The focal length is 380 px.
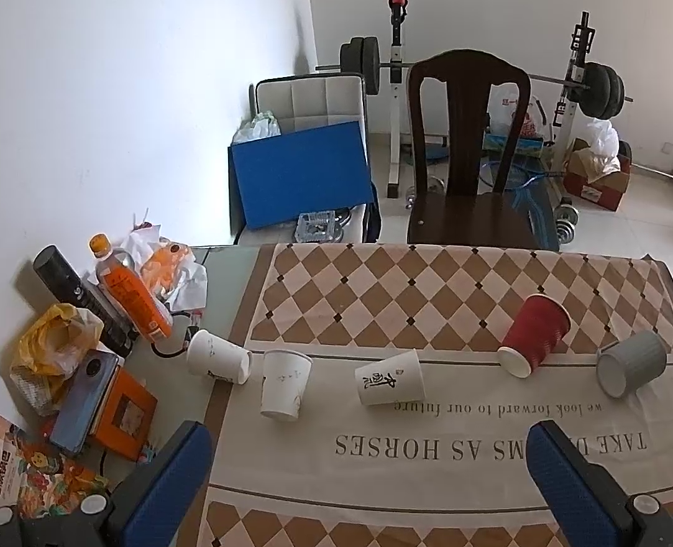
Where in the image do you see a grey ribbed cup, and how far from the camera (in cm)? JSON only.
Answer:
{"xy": [631, 363], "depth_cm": 42.2}

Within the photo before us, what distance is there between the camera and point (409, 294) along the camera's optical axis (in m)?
0.66

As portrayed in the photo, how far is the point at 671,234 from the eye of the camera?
1.68 m

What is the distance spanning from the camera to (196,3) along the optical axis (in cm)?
80.9

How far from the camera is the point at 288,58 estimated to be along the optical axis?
5.396ft

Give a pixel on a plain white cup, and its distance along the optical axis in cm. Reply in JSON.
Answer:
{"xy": [217, 357], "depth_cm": 54.5}

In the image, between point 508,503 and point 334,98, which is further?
point 334,98

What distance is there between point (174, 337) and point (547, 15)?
2.40 m

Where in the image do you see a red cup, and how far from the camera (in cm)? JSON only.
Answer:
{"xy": [535, 335], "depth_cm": 49.2}

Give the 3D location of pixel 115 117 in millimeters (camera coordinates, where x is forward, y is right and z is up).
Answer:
(631, -445, 322)

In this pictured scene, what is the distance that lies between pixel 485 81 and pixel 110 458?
4.639 ft

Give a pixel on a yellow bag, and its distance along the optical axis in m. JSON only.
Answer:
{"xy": [53, 340], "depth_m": 0.460}

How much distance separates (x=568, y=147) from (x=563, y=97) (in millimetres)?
349

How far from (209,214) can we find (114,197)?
0.42m

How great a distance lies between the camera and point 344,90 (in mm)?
1242

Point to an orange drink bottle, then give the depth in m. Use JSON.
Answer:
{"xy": [132, 288], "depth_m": 0.548}

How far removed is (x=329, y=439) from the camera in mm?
496

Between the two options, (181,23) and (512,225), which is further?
(512,225)

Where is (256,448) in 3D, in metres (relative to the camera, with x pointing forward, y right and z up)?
(0.498, -0.118, -0.246)

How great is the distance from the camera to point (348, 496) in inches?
17.25

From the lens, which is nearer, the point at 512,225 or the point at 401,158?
the point at 512,225

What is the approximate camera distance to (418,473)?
448mm

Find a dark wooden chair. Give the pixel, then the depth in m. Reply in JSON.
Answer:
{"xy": [466, 151], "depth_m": 1.255}
